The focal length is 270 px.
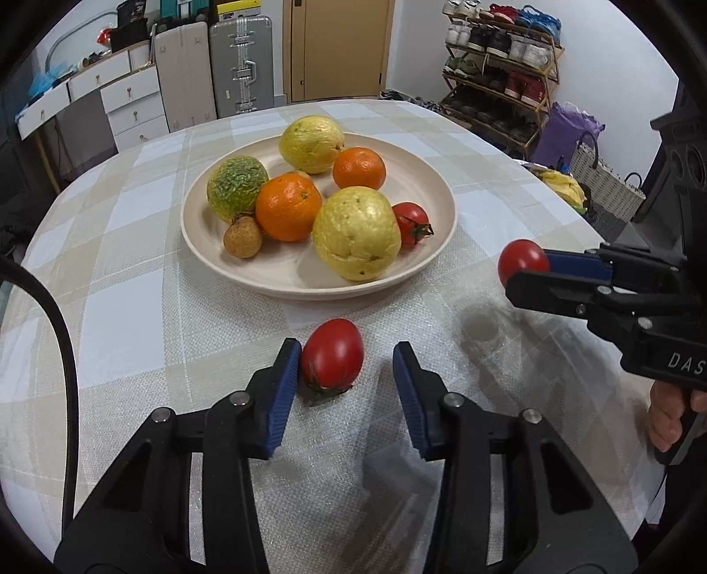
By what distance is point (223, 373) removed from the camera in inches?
4.69

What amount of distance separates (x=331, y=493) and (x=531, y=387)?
12.0 centimetres

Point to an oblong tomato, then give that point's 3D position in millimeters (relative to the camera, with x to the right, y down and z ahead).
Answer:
(332, 356), at (-6, 32, 106)

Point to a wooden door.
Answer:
(338, 48)

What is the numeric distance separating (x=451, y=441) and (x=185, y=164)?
0.34 meters

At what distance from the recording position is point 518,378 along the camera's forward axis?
124 millimetres

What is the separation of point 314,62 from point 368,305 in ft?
7.23

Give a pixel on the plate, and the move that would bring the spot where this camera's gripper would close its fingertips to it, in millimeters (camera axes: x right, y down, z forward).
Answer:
[432, 186], offset (71, -109, 75)

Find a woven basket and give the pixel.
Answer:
(604, 186)

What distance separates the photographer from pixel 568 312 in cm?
8.8

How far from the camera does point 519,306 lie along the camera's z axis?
11.0 cm

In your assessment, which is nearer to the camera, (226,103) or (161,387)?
(161,387)

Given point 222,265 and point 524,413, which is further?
point 222,265

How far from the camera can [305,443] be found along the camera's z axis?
0.10m

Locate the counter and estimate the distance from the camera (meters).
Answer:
[123,310], 0.133 meters

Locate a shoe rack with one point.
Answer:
[500, 66]

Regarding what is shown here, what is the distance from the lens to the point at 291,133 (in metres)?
0.20

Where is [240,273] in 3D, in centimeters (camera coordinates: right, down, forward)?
(-6.1, -0.1, 14.9)

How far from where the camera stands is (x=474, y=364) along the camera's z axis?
13.0cm

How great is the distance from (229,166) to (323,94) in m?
2.20

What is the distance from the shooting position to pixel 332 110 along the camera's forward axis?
0.38m

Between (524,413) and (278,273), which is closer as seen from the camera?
(524,413)

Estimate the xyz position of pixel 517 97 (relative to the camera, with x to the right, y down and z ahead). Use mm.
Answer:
(860, -900, 936)
